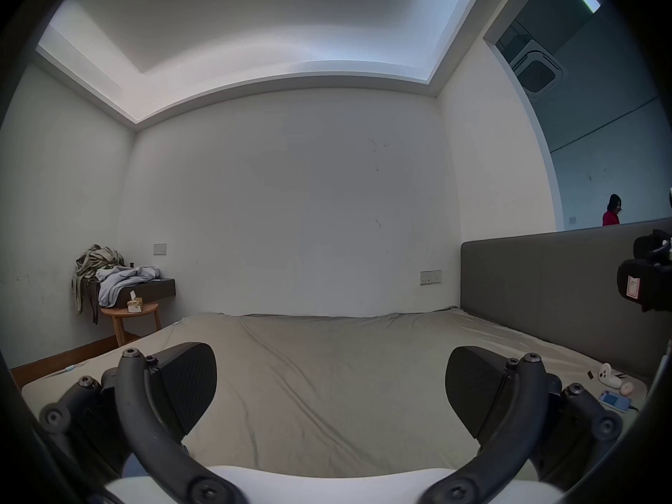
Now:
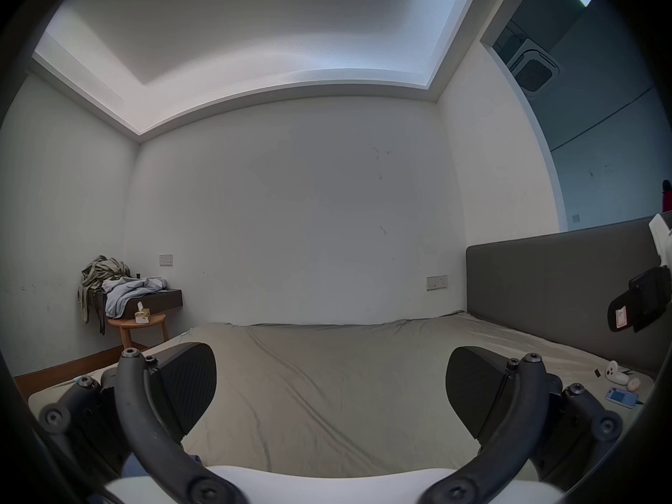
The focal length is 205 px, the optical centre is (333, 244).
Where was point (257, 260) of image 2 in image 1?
[251, 250]
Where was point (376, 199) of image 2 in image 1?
[372, 192]
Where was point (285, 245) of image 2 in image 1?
[279, 235]
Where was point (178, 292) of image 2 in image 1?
[172, 281]
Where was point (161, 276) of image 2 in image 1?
[154, 265]
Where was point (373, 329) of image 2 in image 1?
[365, 322]
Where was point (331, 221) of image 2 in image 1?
[326, 213]
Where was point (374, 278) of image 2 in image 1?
[367, 271]
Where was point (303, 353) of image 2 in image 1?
[294, 345]
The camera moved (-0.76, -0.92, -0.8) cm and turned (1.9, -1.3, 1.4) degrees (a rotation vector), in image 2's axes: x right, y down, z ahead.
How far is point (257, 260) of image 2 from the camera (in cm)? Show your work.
Match in image 1: (251, 250)
Lens distortion: small
With the camera's turn undone = (251, 250) rotated by (-1.9, 1.3, -1.4) degrees = (256, 259)
Disparity in x = 256 - 257 = -1 px, too small to triangulate
Depth by eye: about 138.9 cm
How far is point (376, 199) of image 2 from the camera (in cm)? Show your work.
Match in image 1: (372, 192)
Lens distortion: small
With the camera's turn undone = (372, 192) rotated by (-1.9, 1.3, -1.4) degrees = (375, 198)
Disparity in x = 375 - 376 = -1 px, too small to triangulate
Depth by eye: about 141.6 cm
